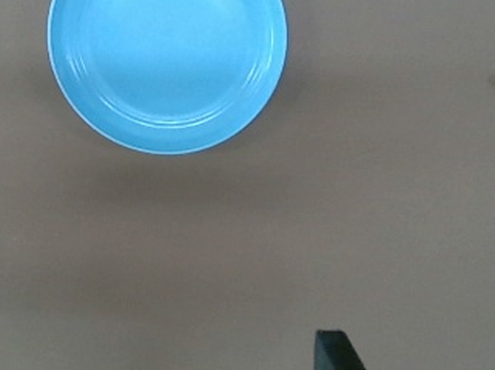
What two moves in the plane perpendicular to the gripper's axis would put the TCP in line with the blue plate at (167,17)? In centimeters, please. right: 0.1 cm, up: 11.6 cm
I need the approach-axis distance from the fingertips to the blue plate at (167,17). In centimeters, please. approximately 35.3 cm
